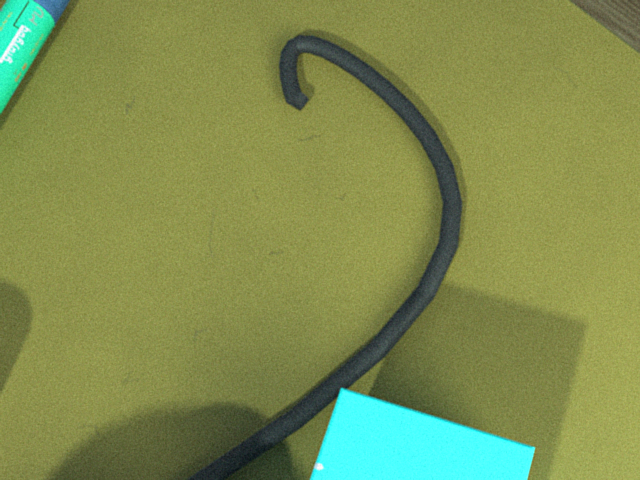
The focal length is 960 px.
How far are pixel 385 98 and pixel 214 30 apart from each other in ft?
0.228

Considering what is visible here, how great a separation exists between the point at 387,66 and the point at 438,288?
0.277ft

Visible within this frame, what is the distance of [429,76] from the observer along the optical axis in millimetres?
325

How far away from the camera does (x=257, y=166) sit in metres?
0.316

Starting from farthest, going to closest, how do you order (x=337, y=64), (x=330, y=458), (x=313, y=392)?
1. (x=337, y=64)
2. (x=313, y=392)
3. (x=330, y=458)

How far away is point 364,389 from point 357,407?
1.86 inches

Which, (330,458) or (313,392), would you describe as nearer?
(330,458)

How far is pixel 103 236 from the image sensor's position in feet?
1.020

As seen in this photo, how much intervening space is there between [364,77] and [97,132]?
0.093 m

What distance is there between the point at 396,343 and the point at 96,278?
97 millimetres

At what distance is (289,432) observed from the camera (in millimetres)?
274

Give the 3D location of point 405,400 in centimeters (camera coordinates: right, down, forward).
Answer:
(2.5, 4.7, 27.9)

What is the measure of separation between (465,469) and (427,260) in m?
0.085

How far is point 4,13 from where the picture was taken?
33.1 cm

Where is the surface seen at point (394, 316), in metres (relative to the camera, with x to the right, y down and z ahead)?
(0.022, 0.023, 0.285)

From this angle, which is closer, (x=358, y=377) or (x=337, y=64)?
(x=358, y=377)

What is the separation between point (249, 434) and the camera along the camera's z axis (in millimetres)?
279

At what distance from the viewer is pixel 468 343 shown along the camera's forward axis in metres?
0.284

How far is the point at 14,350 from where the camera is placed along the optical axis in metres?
0.297

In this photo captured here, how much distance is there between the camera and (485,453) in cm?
22.7

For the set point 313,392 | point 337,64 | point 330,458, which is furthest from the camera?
point 337,64

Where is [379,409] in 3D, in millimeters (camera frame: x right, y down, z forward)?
(14, 41, 234)
